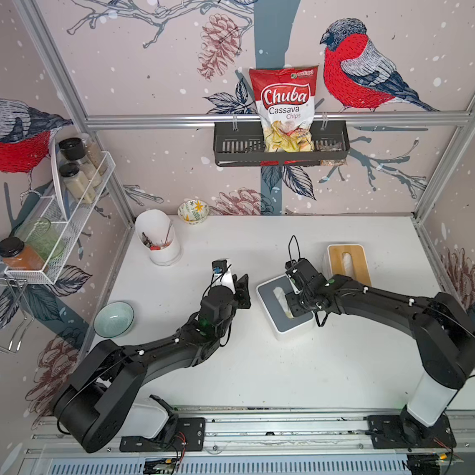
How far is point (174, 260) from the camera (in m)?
1.07
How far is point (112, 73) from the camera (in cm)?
85.1
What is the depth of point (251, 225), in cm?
121.2
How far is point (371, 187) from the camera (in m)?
1.20
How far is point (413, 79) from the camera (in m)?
0.89
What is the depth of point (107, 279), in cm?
109.9
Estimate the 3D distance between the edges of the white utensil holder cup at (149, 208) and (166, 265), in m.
0.20
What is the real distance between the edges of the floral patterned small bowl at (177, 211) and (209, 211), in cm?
12.5
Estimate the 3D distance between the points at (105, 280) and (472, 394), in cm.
119.1
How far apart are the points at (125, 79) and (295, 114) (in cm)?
51.4
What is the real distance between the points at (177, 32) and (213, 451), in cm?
105.6
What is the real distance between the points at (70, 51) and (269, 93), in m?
0.54
